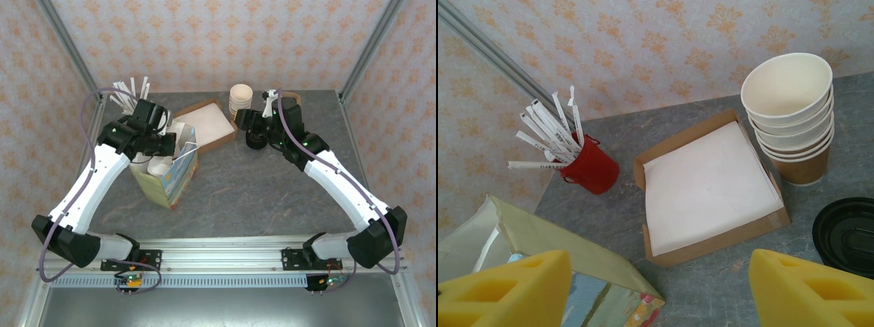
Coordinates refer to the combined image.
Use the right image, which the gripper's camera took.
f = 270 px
Question: Would lining up on the loose black lids at pixel (847, 235) mean heading right?
A) Yes
B) No
Answer: A

Question: In gripper-forward terms, how far away is the loose black lids at pixel (847, 235) from the tips?
A) 9.2 inches
B) 6.3 inches
Answer: B

